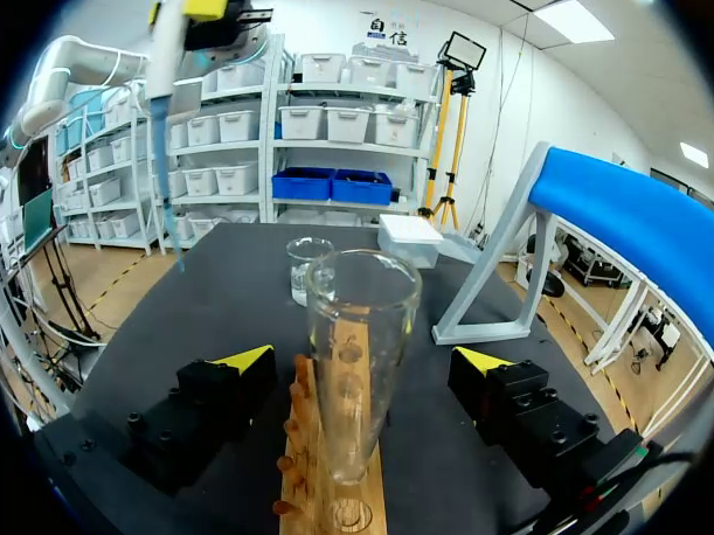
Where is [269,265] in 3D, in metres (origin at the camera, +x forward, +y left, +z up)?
(0.440, 0.163, 0.003)

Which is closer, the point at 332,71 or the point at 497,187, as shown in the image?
the point at 332,71

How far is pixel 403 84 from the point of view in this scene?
1.331 m

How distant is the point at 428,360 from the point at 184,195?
7.341ft

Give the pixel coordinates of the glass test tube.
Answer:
[357,365]

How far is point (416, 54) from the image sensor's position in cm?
155.0

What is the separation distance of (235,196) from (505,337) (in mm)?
1897

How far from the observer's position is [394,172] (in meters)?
2.126

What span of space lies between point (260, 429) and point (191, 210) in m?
2.379

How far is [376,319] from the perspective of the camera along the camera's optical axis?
6.7cm

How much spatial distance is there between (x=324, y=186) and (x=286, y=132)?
46.7cm

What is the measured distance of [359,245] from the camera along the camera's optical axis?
0.542 metres

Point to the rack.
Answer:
(337, 487)

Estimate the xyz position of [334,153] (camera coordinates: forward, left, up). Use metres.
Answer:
(2.040, 0.205, 1.018)

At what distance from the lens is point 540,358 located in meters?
0.269

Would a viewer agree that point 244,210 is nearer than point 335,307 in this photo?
No

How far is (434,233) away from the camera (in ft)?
1.564

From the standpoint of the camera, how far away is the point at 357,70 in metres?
1.283

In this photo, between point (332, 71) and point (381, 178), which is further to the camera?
point (381, 178)
